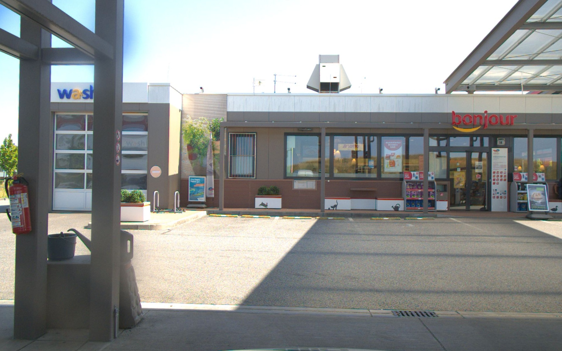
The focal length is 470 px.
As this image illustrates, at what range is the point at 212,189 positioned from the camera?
732 inches

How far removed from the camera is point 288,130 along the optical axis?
1872 centimetres

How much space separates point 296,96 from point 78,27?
1540 centimetres

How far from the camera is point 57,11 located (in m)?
3.29

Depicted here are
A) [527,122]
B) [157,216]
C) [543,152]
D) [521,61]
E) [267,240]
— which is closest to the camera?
[267,240]

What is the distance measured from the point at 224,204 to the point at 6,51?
13.4 metres

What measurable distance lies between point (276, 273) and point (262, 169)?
37.5 ft

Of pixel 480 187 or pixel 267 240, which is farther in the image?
pixel 480 187

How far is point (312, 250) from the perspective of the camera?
9.52m

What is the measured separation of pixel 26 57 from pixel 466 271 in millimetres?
6719

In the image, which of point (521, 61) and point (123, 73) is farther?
point (521, 61)

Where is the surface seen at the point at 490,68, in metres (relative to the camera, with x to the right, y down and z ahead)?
(7.22, -3.52, 16.68)

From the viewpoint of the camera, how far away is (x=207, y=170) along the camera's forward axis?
1872 cm

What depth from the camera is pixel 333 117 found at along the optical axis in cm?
1860

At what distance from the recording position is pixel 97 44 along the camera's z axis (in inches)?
155

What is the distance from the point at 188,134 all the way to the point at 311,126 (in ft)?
16.8

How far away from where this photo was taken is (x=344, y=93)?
61.0 feet

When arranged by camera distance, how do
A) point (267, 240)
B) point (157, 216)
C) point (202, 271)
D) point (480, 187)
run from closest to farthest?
point (202, 271)
point (267, 240)
point (157, 216)
point (480, 187)

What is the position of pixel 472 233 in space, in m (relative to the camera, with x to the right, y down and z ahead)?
(4.85, 1.52, 12.28)

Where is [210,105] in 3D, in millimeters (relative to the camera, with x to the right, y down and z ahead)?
(-2993, -2554, 18786)

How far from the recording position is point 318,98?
18.7 metres

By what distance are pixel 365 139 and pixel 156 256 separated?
15952mm

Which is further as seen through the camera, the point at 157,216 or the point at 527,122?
the point at 527,122
